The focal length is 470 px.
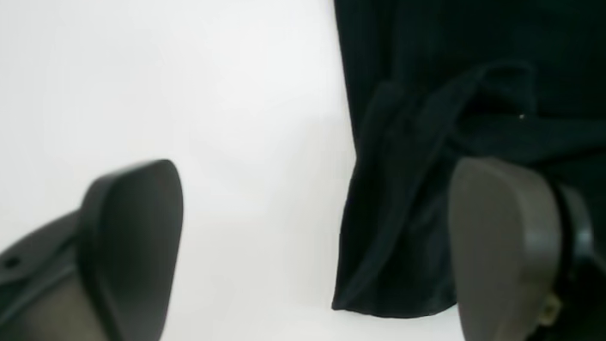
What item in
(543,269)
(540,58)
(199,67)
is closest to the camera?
(543,269)

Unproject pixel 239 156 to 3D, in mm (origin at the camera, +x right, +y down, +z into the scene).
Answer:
(-28, -5, 213)

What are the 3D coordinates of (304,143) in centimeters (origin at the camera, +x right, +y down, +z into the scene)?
(0.1, -1.1, 20.0)

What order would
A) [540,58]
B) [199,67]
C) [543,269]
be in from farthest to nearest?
[199,67]
[540,58]
[543,269]

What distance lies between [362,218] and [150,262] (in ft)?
0.34

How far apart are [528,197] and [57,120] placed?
253 mm

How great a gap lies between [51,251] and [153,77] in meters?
0.17

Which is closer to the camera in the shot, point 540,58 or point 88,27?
point 540,58

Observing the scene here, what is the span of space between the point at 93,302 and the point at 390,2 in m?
0.15

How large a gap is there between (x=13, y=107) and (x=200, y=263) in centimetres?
14.7

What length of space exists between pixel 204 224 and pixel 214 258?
1.6 cm

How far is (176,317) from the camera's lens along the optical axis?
0.23 metres

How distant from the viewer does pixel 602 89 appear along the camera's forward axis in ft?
0.52

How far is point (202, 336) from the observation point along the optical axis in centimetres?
22.1

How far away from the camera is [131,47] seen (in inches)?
9.40

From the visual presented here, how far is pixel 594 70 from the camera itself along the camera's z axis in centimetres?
15.8

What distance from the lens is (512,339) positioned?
77mm

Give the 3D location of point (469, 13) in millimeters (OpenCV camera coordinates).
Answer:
(61, -57, 173)

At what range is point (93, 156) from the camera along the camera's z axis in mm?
249

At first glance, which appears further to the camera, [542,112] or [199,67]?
[199,67]

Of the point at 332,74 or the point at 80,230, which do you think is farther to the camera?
the point at 332,74

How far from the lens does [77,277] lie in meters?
0.08

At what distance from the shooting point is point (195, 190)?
223mm
